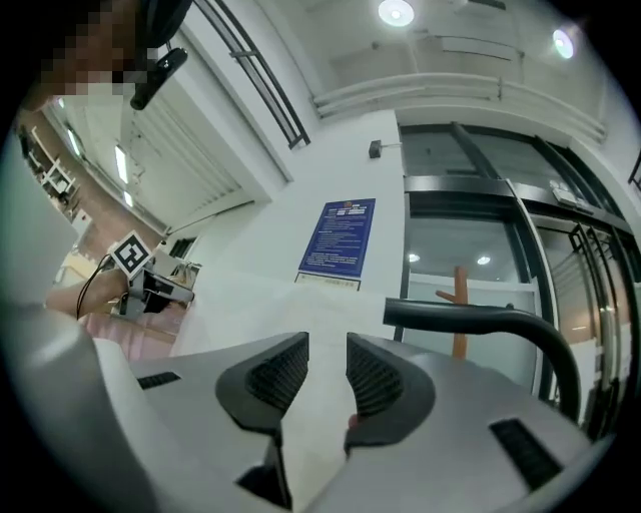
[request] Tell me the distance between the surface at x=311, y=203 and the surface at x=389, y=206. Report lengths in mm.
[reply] Around 496mm.
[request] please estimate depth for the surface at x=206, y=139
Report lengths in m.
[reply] Depth: 0.822m.
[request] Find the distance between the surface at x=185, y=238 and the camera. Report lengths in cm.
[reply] 316.6cm.
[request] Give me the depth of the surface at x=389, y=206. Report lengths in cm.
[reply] It's 69.9cm away.
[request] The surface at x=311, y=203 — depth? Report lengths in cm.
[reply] Estimated at 96.9cm.
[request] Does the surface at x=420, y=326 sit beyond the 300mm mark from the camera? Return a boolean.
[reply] false
